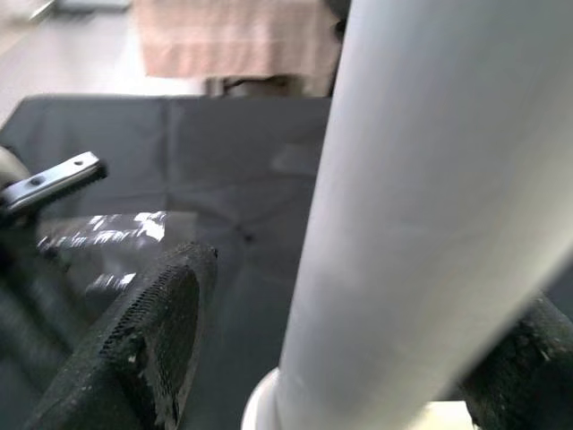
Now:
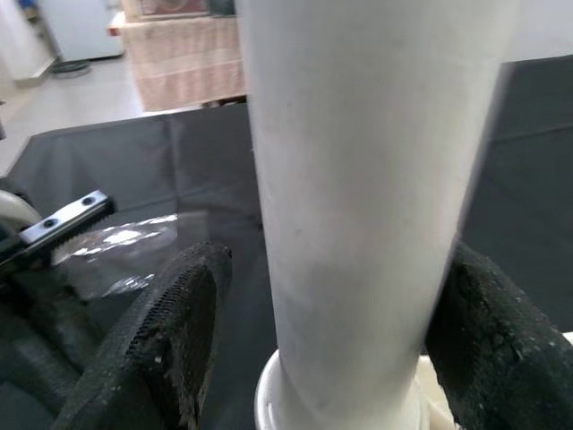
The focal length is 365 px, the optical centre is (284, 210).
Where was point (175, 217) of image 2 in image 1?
[164, 215]
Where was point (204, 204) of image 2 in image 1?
[194, 205]
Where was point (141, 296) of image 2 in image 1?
on the gripper
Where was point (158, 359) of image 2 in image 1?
on the gripper
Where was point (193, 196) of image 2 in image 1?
[184, 194]
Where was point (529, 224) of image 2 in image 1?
hidden
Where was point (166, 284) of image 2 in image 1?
on the gripper
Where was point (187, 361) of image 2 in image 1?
on the gripper
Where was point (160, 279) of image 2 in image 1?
on the gripper
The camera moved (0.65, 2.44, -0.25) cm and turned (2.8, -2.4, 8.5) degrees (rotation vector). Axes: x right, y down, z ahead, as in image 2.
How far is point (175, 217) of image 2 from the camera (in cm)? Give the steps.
In image 1: (164, 215)
Lens distortion: small
With the camera's turn undone = (164, 215) rotated by (-2.8, 2.4, -8.5) degrees = (184, 249)
Disparity in y = 249 - 217 = 32 px
Pixels from centre = 249 - 210 = 39 px
Depth = (focal length * move down - pixels from centre * move ahead) / disparity = (365 * 2.44 - 39 * (-0.25)) / 32 = (890.6 - (-9.75)) / 32 = 900.35 / 32 = 28.1 cm
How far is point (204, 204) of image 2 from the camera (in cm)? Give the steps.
In image 1: (194, 205)
Lens distortion: small
With the camera's turn undone = (194, 205) rotated by (-2.8, 2.4, -8.5) degrees = (211, 235)
Disparity in y = 235 - 204 = 31 px
Pixels from centre = 235 - 210 = 25 px
Depth = (focal length * move down - pixels from centre * move ahead) / disparity = (365 * 2.44 - 25 * (-0.25)) / 31 = (890.6 - (-6.25)) / 31 = 896.85 / 31 = 28.9 cm
